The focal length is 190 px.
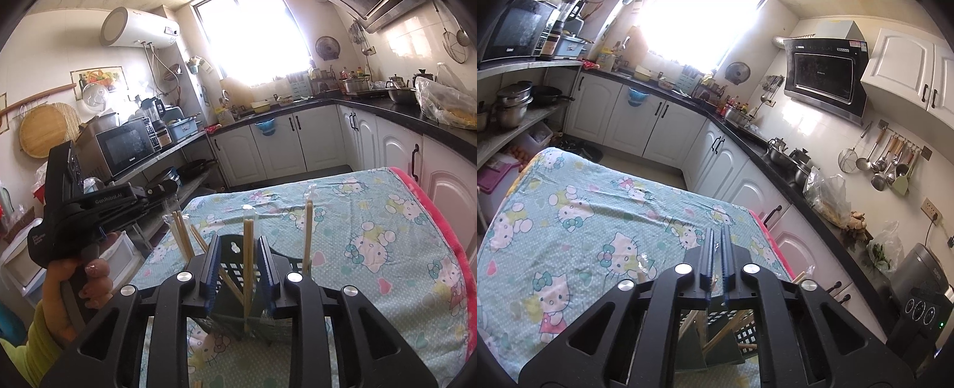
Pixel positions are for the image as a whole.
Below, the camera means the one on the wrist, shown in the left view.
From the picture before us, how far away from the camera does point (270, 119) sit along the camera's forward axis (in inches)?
60.92

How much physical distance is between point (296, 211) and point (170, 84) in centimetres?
202.3

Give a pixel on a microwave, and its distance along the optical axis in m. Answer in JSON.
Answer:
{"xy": [128, 147], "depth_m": 0.948}

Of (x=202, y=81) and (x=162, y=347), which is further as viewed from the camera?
(x=202, y=81)

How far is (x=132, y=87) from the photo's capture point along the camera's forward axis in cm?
136.3

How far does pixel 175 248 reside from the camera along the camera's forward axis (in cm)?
51.5

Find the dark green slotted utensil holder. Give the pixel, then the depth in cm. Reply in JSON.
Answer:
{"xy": [238, 271], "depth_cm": 23.6}

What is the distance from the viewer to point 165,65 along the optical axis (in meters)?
1.673

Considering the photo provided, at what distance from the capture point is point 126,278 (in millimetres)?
801

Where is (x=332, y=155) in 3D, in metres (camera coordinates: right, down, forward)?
(0.870, -0.362, 1.559)

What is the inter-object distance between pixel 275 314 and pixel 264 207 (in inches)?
18.91

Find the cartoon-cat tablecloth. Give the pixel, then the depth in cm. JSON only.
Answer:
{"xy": [378, 239], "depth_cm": 28.4}

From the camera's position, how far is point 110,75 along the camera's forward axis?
1.108 meters

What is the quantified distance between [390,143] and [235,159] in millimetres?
1454

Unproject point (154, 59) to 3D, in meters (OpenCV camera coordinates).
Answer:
(-0.880, -1.402, 1.433)

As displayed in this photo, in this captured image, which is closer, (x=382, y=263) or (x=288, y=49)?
(x=382, y=263)

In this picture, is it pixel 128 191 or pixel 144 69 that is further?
pixel 144 69

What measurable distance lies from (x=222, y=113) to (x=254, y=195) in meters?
1.713

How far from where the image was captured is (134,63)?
4.408 feet

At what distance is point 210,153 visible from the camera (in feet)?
6.105
